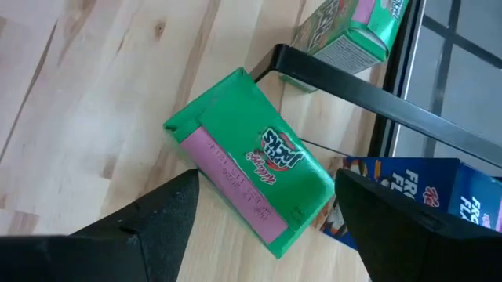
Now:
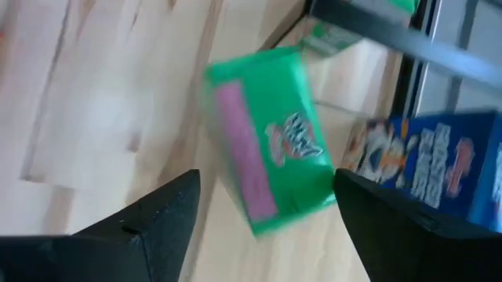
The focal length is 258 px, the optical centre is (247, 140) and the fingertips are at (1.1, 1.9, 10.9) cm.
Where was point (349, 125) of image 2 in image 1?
[328, 161]
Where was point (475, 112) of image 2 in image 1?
[441, 158]
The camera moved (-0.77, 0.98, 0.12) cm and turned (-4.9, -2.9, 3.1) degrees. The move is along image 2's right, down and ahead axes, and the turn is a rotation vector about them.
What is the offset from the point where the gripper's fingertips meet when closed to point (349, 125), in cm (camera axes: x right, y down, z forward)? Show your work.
In image 1: (328, 161)
Lens distortion: small
Corrected for the turn = (328, 161) rotated by (4.9, 2.9, -3.1) degrees = (343, 134)
Shift in y = 134 - 125 = 9 px, too small to triangulate
Depth ≈ 25.1 cm
Right of the camera = (x - centre x) · depth / focal length = (349 - 247) · 25.1 / 258 = 9.9 cm
Down from the camera = (y - centre y) · depth / focal length = (125 - 140) · 25.1 / 258 = -1.5 cm
Offset = (right, down, depth) - fingertips = (9.9, -1.5, 25.1) - (1.1, 1.9, 10.9) = (8.8, -3.4, 14.2) cm
Would the fingertips close on that exact spot? no
